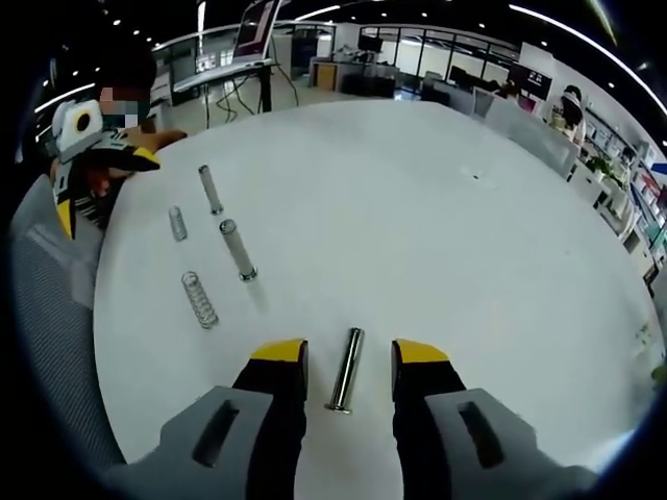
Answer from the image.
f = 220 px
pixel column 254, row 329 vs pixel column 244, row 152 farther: pixel column 244, row 152
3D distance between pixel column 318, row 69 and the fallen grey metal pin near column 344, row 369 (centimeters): 502.9
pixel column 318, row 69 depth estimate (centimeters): 345.7
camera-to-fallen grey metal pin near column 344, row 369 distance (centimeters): 12.5
